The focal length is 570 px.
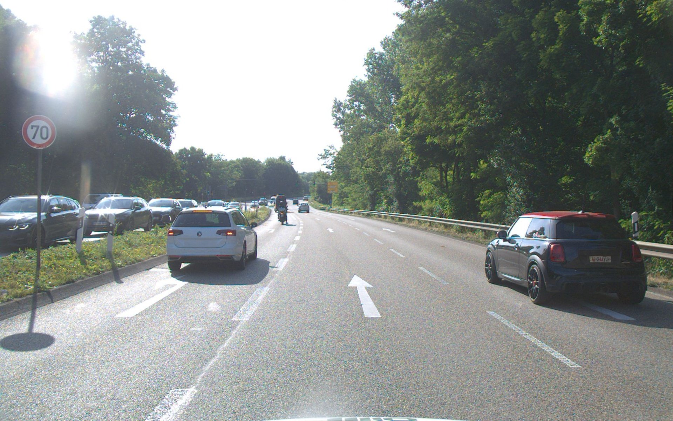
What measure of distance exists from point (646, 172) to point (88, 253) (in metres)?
15.9

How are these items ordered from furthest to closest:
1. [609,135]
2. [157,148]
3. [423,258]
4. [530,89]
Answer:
[157,148]
[530,89]
[609,135]
[423,258]

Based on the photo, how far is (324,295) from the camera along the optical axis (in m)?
9.76

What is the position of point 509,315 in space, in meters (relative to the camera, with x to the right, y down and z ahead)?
(2.41, 1.49, 8.15)

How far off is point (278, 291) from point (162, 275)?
3.63 metres

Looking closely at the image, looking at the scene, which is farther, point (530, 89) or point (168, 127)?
point (168, 127)

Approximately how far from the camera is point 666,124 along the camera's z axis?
662 inches

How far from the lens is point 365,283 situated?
11.2 metres

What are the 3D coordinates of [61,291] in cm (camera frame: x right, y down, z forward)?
(-471, 135, 950)

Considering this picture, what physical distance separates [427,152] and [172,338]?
3188cm

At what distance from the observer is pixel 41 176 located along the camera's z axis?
47.8 metres

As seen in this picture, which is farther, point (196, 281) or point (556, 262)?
point (196, 281)

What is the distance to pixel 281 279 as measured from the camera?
1198cm

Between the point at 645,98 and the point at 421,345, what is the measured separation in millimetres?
15087

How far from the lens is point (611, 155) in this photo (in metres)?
17.1

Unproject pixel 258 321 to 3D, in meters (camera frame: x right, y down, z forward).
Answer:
(-1.13, 1.46, 7.59)

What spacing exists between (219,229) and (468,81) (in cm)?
2045

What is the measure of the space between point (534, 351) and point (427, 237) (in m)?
20.4

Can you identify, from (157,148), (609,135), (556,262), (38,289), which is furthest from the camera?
(157,148)

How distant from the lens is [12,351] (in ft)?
19.7

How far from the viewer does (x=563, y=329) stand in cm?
721

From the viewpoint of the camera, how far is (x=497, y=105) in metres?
23.2

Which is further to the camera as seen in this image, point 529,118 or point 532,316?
point 529,118
